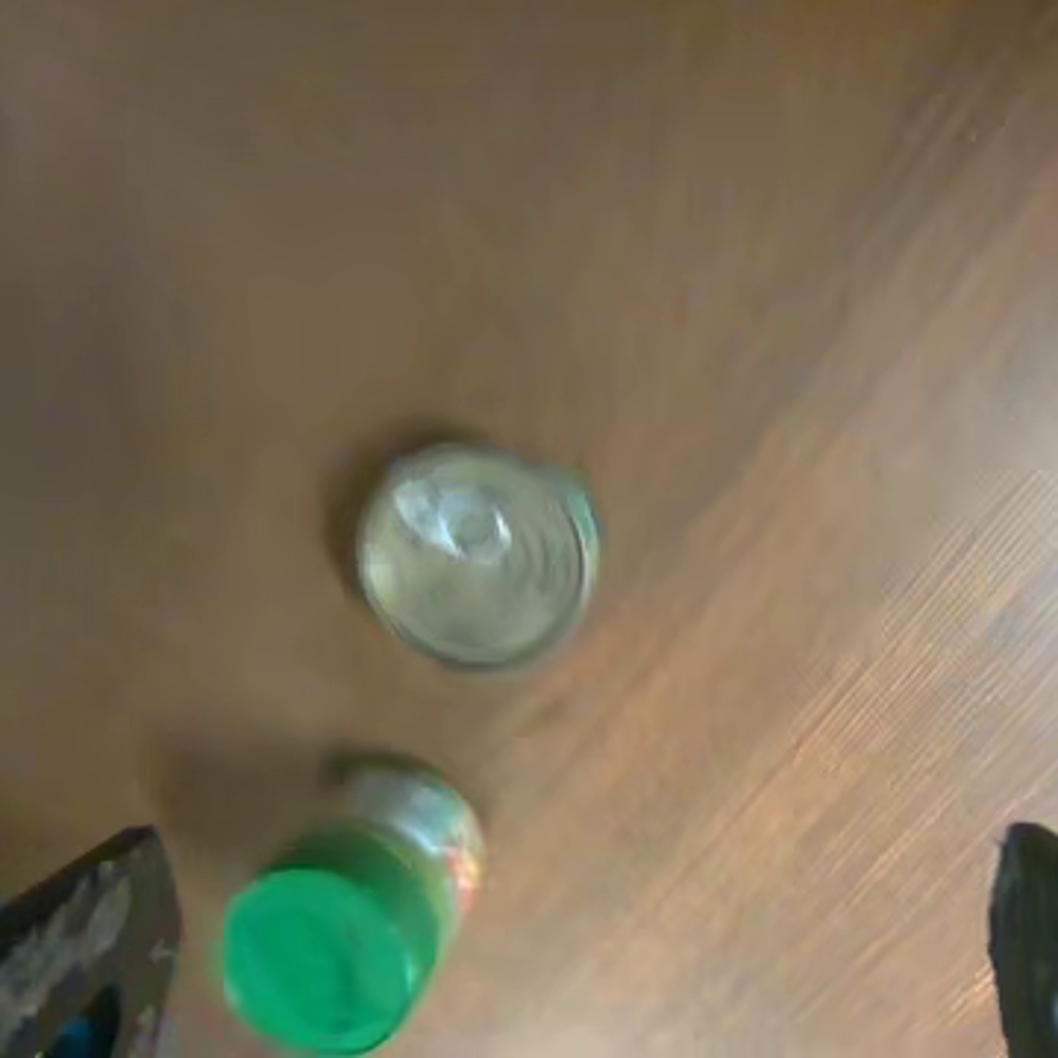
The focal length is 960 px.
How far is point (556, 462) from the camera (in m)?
0.338
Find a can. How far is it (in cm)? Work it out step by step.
Pixel: (477, 533)
Edges: (361, 524), (589, 594)
Span in pixels = sqrt((589 - 361)^2 + (594 - 524)^2) = 239 px
Real span ≈ 7.9 cm
Distance = focal length * real span / span in pixels = 960 * 7.9 / 239 = 31.7 cm
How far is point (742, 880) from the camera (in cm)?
35.4
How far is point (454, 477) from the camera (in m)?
0.312
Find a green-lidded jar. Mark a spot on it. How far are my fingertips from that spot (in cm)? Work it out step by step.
Where the fingertips would meet: pixel (588, 875), depth ≈ 9.5 cm
Green-lidded jar: pixel (342, 927), depth ≈ 29.0 cm
Ahead = object depth - fingertip depth = 29.0 - 9.5 = 19.5 cm
Right of the fingertips ≈ -7.6 cm
Down from the fingertips ≈ 8.8 cm
Total distance = sqrt(ahead^2 + right^2 + down^2) = sqrt(19.5^2 + (-7.6)^2 + 8.8^2) = 22.7 cm
